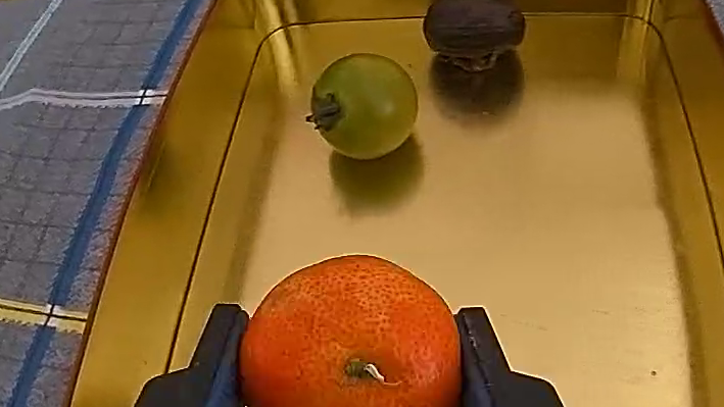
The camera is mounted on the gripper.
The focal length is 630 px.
Q1. Width of the green fruit near (363,101) greater than 2 in? Return a boolean.
A1. false

Q2. How distant is the dark fruit near (465,28) from the green fruit near (363,101), in inches?
A2. 2 in

Q3. Which one is closer to the lens, the green fruit near (363,101) or the orange fruit near (351,350), in this image?
A3. the orange fruit

